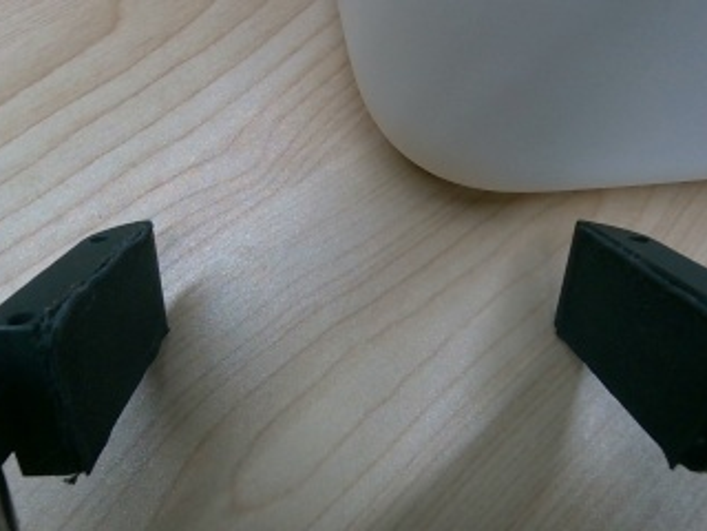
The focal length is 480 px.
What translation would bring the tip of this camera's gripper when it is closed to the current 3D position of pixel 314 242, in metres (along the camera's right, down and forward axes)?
(-0.009, -0.001, 0.009)

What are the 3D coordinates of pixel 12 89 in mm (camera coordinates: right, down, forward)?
(-91, -47, 123)

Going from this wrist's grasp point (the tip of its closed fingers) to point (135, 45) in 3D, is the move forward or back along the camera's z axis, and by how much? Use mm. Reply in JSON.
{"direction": "forward", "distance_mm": 24}

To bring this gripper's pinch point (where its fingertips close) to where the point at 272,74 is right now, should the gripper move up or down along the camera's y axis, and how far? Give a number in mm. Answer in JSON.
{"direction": "up", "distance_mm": 48}

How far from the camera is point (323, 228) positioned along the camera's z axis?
119 millimetres

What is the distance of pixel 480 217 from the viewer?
0.409 feet

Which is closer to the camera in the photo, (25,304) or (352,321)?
(25,304)

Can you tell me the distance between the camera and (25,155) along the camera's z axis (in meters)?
0.116

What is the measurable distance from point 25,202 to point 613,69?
126 millimetres

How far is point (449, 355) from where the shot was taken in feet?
0.367

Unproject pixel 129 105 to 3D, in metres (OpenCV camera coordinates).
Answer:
(-0.060, -0.043, 0.125)

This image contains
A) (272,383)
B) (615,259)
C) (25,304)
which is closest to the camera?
(25,304)

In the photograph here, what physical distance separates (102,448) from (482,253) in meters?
0.092

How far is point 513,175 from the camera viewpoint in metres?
0.103

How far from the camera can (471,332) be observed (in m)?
0.114

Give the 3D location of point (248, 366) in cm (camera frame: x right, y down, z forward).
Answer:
(-2.4, 2.3, 10.6)

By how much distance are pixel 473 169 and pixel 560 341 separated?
0.048 m

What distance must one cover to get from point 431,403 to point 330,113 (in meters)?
0.079

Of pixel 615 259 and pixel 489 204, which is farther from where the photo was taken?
pixel 489 204

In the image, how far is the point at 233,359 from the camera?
0.350 ft

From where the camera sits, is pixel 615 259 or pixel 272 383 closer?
pixel 615 259

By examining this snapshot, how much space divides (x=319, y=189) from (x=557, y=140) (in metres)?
0.056

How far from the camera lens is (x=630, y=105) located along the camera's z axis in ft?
0.275

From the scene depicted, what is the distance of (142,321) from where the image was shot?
0.086 metres

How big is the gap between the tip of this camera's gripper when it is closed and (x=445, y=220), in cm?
2.9

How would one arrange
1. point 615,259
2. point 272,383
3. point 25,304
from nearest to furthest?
point 25,304
point 615,259
point 272,383
